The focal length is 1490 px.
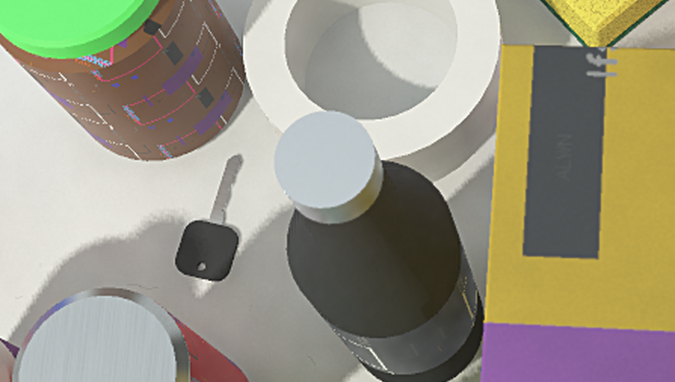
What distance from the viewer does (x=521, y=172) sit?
0.398 metres

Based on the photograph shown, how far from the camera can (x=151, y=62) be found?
1.972 ft

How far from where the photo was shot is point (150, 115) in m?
0.640

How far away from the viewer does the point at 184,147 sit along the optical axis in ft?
2.241

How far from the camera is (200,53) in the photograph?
63.1 cm

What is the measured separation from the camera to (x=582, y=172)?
39.5cm

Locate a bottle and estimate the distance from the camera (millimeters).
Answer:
(378,254), 485 millimeters

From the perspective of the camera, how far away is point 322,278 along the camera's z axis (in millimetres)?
502

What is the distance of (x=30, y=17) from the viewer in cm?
57.5
